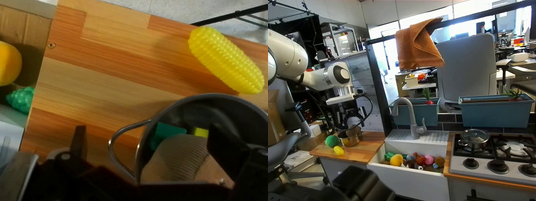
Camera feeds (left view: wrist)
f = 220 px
**The yellow corn near (226, 61) from the steel pot near (212, 96), distance, in centimeters? No need to be exact.**
about 4 cm

**Give the depth of the yellow corn near (226, 61) relative to the camera. Use centimeters. No need to be exact.**
about 22 cm

**Before I go further, how long is the yellow corn near (226, 61), in centimeters? No need to be exact.**
about 9 cm

**Need depth of the steel pot near (212, 96) from the camera. Use centimeters. No need to be exact.**
about 20 cm

